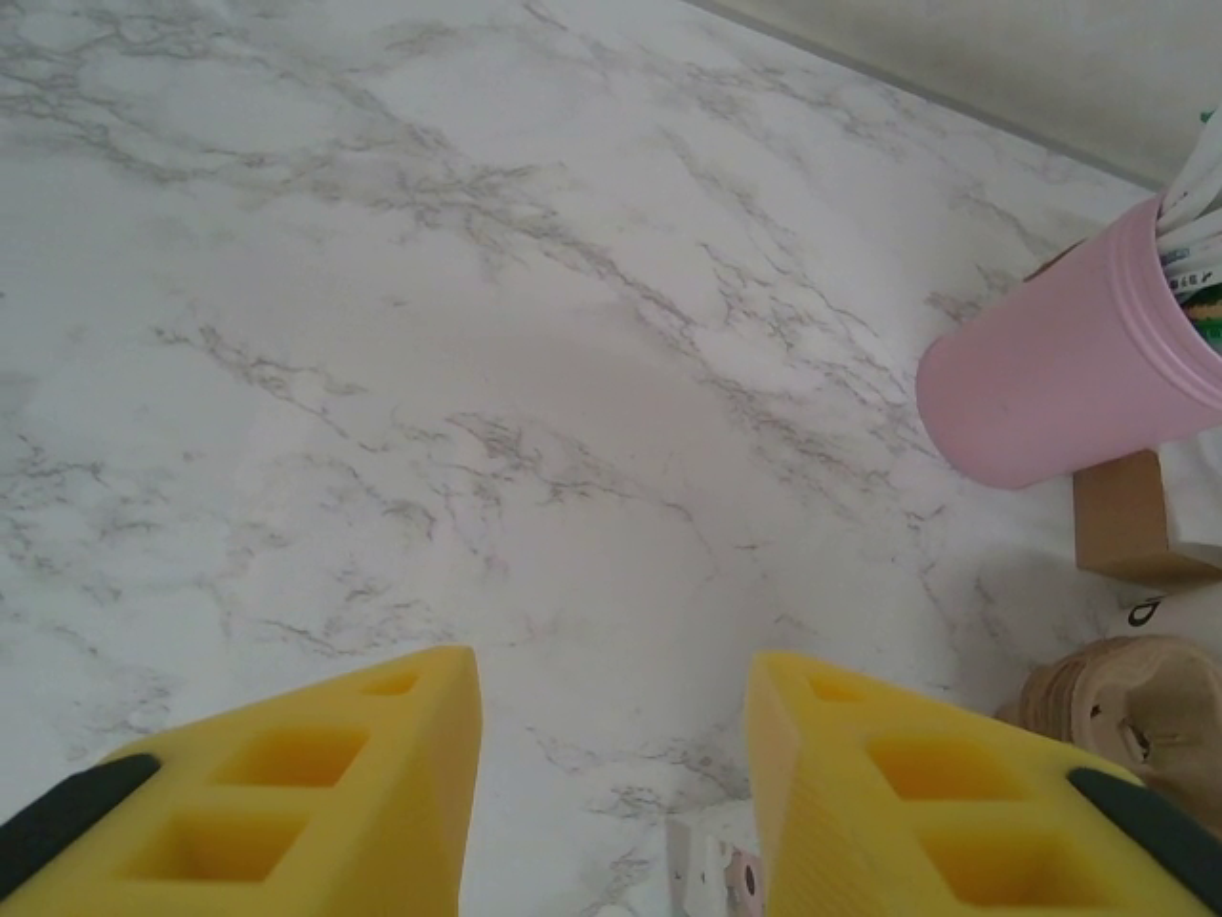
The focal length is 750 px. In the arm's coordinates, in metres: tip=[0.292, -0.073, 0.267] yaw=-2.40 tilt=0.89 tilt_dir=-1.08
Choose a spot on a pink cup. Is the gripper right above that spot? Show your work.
Pink cup: pixel (1089, 371)
Where the gripper would land: (450, 710)
Gap right in the picture: about 0.272 m
Gap up in the picture: about 0.152 m
Picture right, in the arm's axes = (cos(yaw), sin(yaw)) = (cos(-2.40), sin(-2.40)) = (-0.737, -0.675)
Picture up, in the arm's axes = (-sin(yaw), cos(yaw)) = (0.675, -0.737)
Move = gap right * picture right + gap up * picture up = 0.272 * (-0.737, -0.675) + 0.152 * (0.675, -0.737) = (-0.098, -0.296) m
Target = tip + move = (0.292, -0.073) + (-0.098, -0.296) = (0.194, -0.369) m
Distance to move = sqrt((-0.098)^2 + (-0.296)^2) = 0.312 m
Lined up (within 0.02 m)? 0.312 >= 0.02, so no
